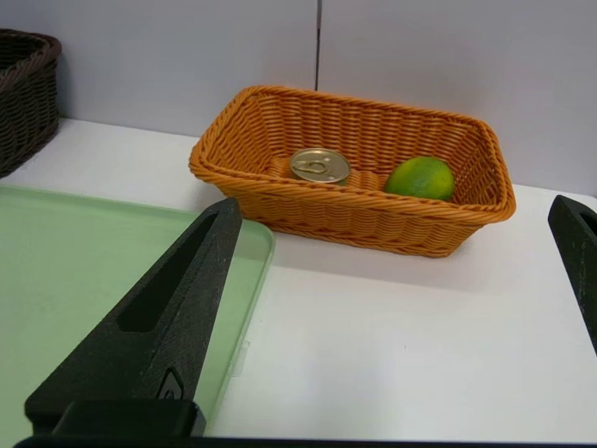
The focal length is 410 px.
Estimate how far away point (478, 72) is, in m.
0.461
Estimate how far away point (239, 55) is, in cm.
47.0
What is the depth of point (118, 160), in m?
0.499
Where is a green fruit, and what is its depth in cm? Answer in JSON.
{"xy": [420, 179], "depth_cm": 40.8}
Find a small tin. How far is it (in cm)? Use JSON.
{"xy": [318, 163], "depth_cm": 44.7}
